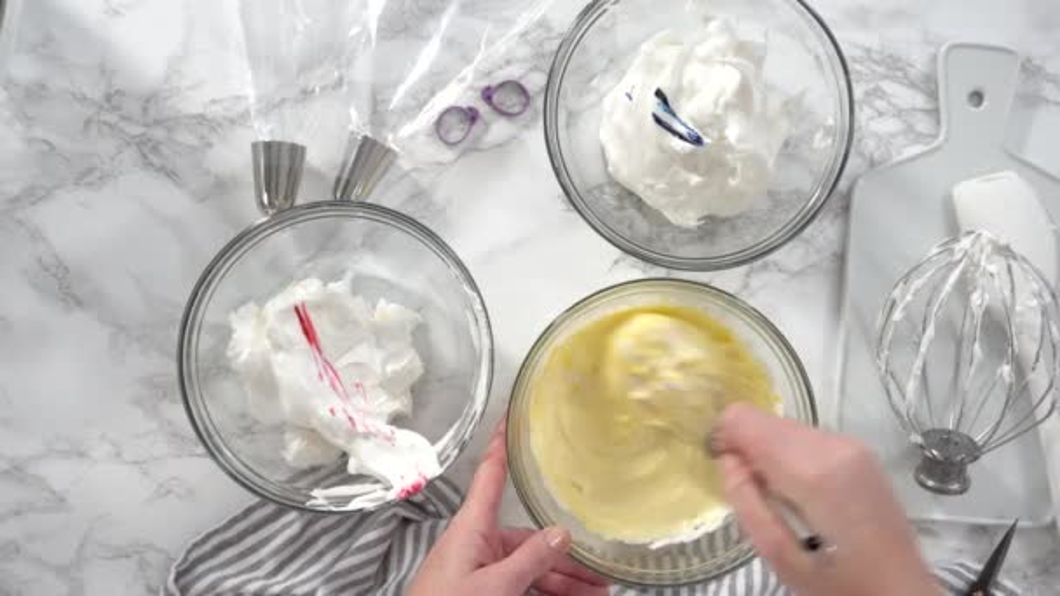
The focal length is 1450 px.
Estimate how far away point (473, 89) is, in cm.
109.2
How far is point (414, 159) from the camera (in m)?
1.09
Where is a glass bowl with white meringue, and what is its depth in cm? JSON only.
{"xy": [335, 358], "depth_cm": 102.1}
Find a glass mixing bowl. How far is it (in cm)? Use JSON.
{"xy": [373, 276], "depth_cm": 107.3}
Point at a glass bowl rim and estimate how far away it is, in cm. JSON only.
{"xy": [246, 246], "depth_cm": 103.6}
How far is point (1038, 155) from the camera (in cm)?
109.4
